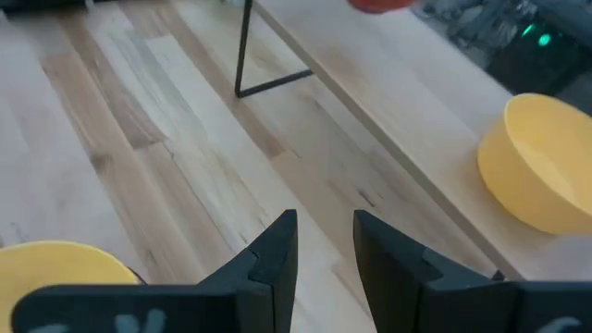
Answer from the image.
Query: How far should the end effector advance along its axis to be level with the yellow bowl @ 535,149, in inches? Number only.
Result: 6.4
Query: Horizontally speaking, is the yellow bowl @ 535,149 right of the tool tip? Yes or no?
Result: Yes
